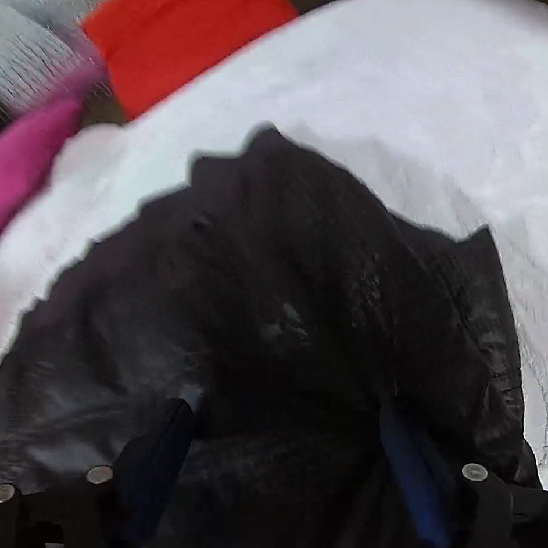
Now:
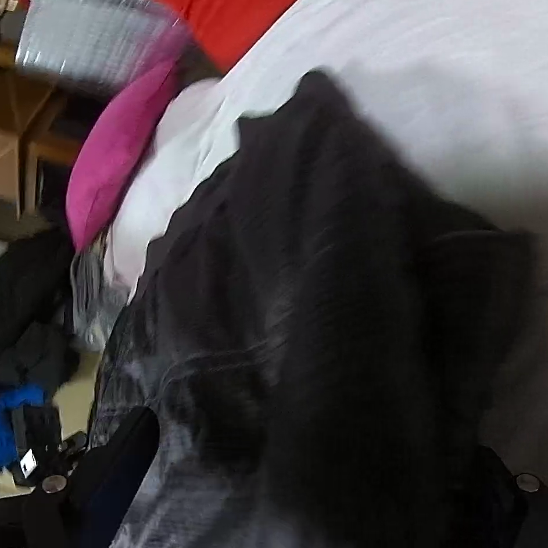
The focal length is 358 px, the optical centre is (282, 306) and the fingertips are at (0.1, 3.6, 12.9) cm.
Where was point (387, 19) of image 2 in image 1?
[332, 93]
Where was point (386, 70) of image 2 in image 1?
[332, 135]
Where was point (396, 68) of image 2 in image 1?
[342, 135]
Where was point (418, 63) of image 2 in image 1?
[365, 134]
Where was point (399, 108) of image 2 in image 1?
[355, 167]
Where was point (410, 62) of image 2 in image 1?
[357, 133]
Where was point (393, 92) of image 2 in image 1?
[340, 155]
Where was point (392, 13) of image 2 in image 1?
[336, 89]
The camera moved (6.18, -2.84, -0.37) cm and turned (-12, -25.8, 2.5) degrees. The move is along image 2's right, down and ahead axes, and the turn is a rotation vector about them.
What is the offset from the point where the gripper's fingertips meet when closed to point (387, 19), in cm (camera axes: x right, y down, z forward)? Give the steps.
Match in image 1: (332, 93)
Lens distortion: too large to triangulate
Depth by eye ≈ 18.5 cm
Right of the camera ≈ 7.5 cm
Down from the camera ≈ -20.4 cm
From the fingertips = (right, down, depth) - fingertips = (7.5, -20.4, 18.5) - (0.1, 3.6, 12.9) = (7.4, -24.0, 5.6) cm
Would closing now pinch that exact spot? no
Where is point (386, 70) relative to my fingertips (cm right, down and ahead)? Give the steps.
Match in image 1: (332, 135)
Lens distortion: too large to triangulate
Depth by eye ≈ 17.5 cm
Right of the camera ≈ 6.3 cm
Down from the camera ≈ -14.3 cm
From the fingertips = (right, down, depth) - fingertips = (6.3, -14.3, 17.5) - (0.1, 3.6, 12.9) = (6.2, -17.9, 4.6) cm
Would closing now pinch that exact spot? no
